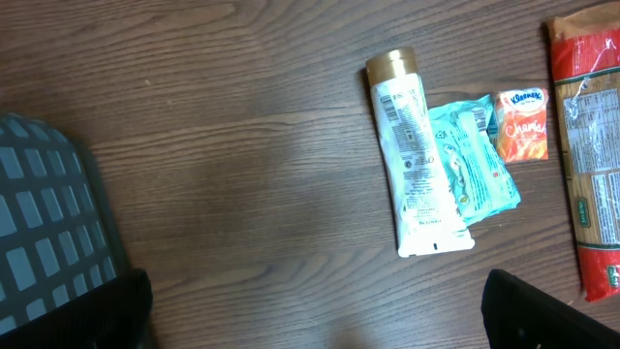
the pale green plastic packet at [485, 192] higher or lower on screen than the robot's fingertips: Higher
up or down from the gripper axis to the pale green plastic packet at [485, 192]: Down
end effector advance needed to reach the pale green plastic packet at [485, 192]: 21 centimetres
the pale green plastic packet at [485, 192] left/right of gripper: Right
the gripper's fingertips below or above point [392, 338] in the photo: Above
